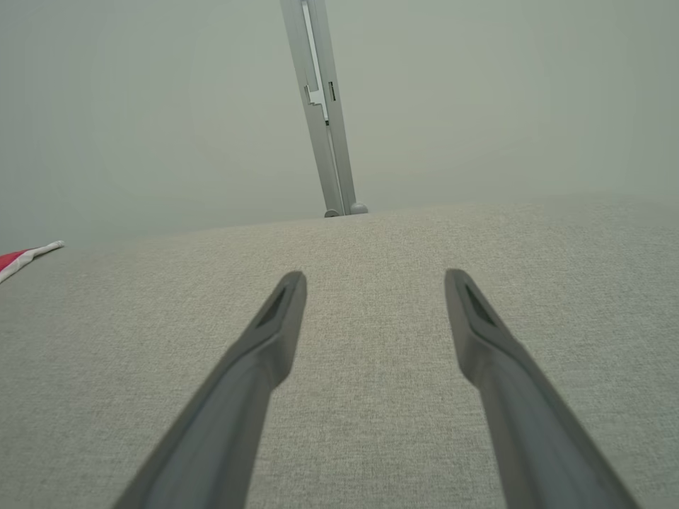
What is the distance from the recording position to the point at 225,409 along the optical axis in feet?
0.223

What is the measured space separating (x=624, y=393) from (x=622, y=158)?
631mm

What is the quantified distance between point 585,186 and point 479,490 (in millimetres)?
704

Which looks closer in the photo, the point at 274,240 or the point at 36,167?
the point at 274,240

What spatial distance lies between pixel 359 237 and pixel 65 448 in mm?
294

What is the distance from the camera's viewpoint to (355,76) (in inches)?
23.71

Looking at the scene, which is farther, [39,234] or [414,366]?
[39,234]

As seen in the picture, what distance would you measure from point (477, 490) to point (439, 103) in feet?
1.967

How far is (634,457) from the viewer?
167mm

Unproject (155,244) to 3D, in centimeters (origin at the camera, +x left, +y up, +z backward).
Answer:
(24.1, 1.3, -46.9)

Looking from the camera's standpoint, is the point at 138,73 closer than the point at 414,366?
No

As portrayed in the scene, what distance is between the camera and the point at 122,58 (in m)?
0.619

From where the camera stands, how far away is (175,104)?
0.656 metres

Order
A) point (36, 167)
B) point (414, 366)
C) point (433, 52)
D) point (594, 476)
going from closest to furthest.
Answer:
point (594, 476) < point (414, 366) < point (433, 52) < point (36, 167)

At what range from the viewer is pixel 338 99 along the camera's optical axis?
62.7 centimetres

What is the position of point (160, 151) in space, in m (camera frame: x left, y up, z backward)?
(0.358, 0.206, -0.711)

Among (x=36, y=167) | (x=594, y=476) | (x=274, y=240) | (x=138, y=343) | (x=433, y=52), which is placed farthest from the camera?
(x=36, y=167)

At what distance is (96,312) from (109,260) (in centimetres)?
12.3

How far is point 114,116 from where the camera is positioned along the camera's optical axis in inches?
26.72

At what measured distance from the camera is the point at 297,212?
0.765m

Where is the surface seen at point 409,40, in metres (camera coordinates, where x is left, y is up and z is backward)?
(-0.116, 0.354, -0.562)

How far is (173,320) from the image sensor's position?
316 mm

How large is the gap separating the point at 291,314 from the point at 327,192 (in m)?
0.651
